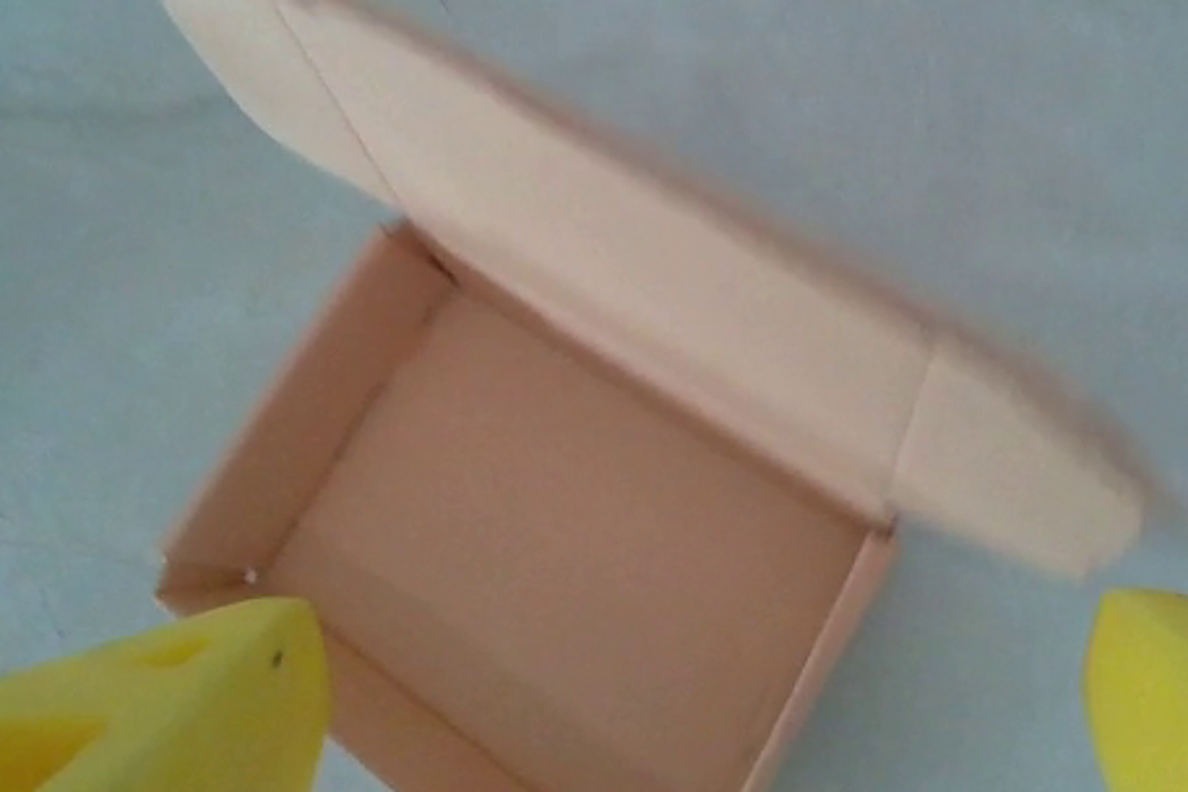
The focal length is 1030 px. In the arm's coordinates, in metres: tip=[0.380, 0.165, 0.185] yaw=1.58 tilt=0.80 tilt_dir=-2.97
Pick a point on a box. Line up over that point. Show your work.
Box: at (584, 462)
Going straight down, the gripper lands at: (813, 623)
Error right in the image: about -0.060 m
Error up in the image: about 0.042 m
Image right, in the arm's axes = (cos(yaw), sin(yaw)) = (cos(1.58), sin(1.58)) = (-0.009, 1.000)
Image up, in the arm's axes = (-sin(yaw), cos(yaw)) = (-1.000, -0.009)
Move = error right * image right + error up * image up = -0.060 * (-0.009, 1.000) + 0.042 * (-1.000, -0.009) = (-0.041, -0.060) m
Goal = tip + move = (0.380, 0.165) + (-0.041, -0.060) = (0.339, 0.105) m
Distance to move = sqrt((-0.041)^2 + (-0.060)^2) = 0.073 m
Lined up to begin with (within 0.02 m)? 0.073 >= 0.02, so no
